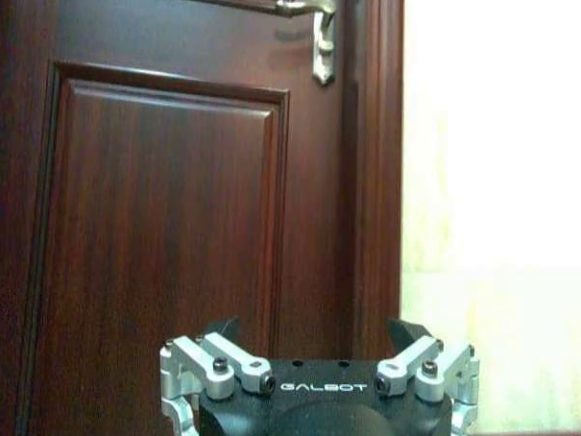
Camera distance of the point at 461,36? Use cm. Reply in plain English. -> About 57.5 cm.
Tell me how far into the scene the point at 429,118 sits, measured from the camera. Use cm. Reply in plain English. -> Maybe 55.6 cm.
What's the range from the camera to the point at 411,210? Use cm. Reply in plain English. -> 53.8 cm or so.
how far is it the point at 429,118 to the point at 411,210
Use cm. Reply in plain English. -> Around 13.2 cm, point to point.
What distance is there between the point at 461,36 and the point at 538,376? Use cm. Reply in plain English. -> 48.2 cm
Find the distance between the point at 465,157 and the camera. Use cm. Reply in plain English. -> The camera is 55.5 cm from the point at 465,157.
